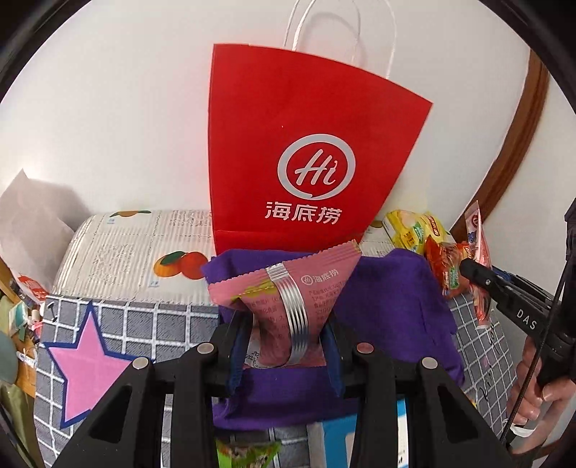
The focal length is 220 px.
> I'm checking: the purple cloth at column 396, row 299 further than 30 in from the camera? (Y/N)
N.
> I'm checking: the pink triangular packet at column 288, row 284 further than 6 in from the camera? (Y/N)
N.
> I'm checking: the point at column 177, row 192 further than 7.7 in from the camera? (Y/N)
Y.
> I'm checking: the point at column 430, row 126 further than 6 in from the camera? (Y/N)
Y.
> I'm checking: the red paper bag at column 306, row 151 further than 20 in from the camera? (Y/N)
N.
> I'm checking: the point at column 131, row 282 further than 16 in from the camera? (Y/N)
N.
